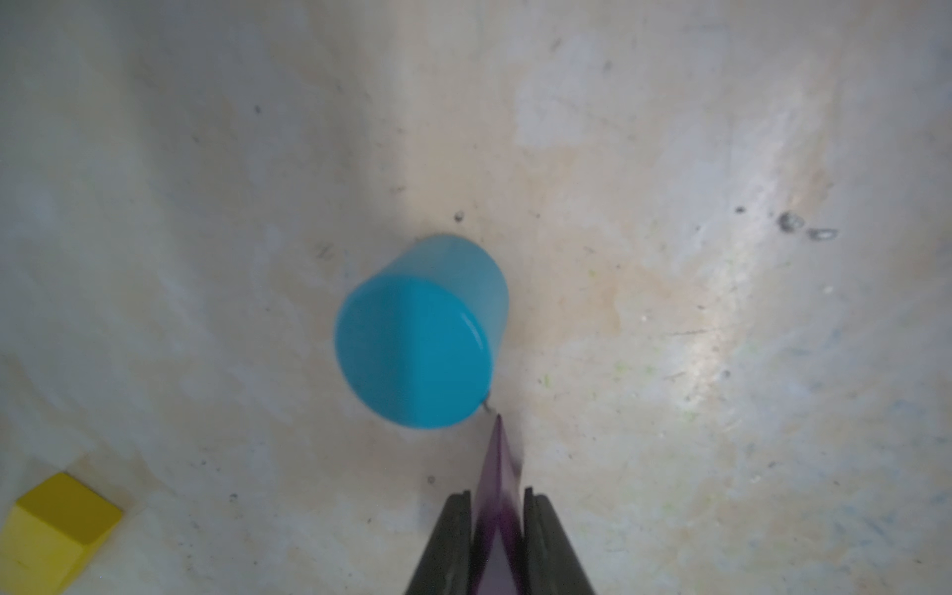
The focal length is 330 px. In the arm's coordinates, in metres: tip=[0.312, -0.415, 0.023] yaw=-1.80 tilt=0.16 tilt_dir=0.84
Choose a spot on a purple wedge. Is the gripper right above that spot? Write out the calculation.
Purple wedge: at (499, 464)
Where the gripper would land: (491, 481)
Gap right in the image: about 0.002 m
Gap up in the image: about 0.016 m
Image right, in the arm's axes = (cos(yaw), sin(yaw)) = (cos(-1.80), sin(-1.80)) = (-0.227, -0.974)
Image up, in the arm's axes = (-sin(yaw), cos(yaw)) = (0.974, -0.227)
Move = gap right * image right + gap up * image up = 0.002 * (-0.227, -0.974) + 0.016 * (0.974, -0.227) = (0.015, -0.006) m
Target = tip + move = (0.312, -0.415) + (0.015, -0.006) = (0.327, -0.421) m
Length of the move = sqrt(0.015^2 + (-0.006)^2) = 0.016 m
Lined up (within 0.02 m)? 0.016 < 0.02, so yes
